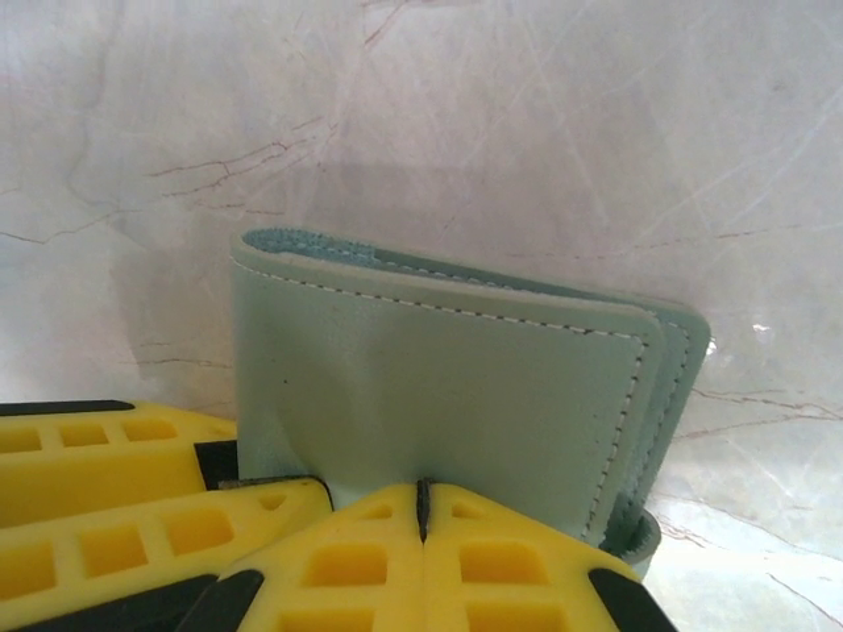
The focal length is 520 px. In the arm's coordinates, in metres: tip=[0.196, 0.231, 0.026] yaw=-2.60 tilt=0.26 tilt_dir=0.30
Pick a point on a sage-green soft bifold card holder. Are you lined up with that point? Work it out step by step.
Sage-green soft bifold card holder: at (390, 368)
Where the gripper would land: (445, 448)
Gap right in the picture ≈ -0.005 m
Gap up in the picture ≈ 0.028 m
Picture right, in the arm's axes = (cos(yaw), sin(yaw)) = (cos(-2.60), sin(-2.60)) = (-0.857, -0.516)
Picture up, in the arm's axes = (-sin(yaw), cos(yaw)) = (0.516, -0.857)
Move = gap right × picture right + gap up × picture up = -0.005 × (-0.857, -0.516) + 0.028 × (0.516, -0.857) = (0.019, -0.021) m
New position = tip + move = (0.196, 0.231) + (0.019, -0.021) = (0.215, 0.210) m
Length of the move = √(0.019² + (-0.021)²) = 0.028 m
Lined up (within 0.02 m)? 0.028 ≥ 0.02, so no
